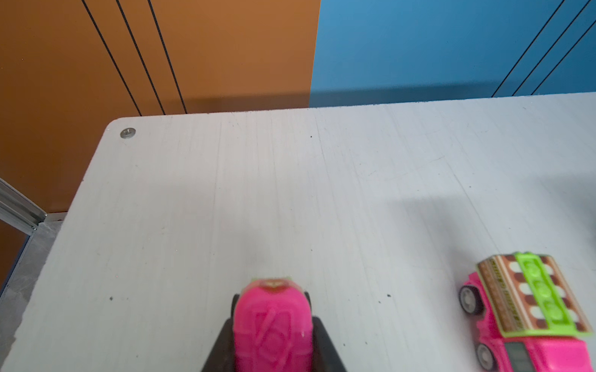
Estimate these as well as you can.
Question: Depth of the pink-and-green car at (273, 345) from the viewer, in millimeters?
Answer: The pink-and-green car at (273, 345) sits about 71 mm away.

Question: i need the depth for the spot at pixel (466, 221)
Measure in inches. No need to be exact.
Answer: It's 7 in away.

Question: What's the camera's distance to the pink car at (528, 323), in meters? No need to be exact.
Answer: Looks like 0.11 m.

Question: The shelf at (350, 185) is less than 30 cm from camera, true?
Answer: yes

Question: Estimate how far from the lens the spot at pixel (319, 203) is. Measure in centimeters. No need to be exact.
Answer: It's 17 cm away.

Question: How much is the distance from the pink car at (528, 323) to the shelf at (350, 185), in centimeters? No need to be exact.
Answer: About 10 cm.

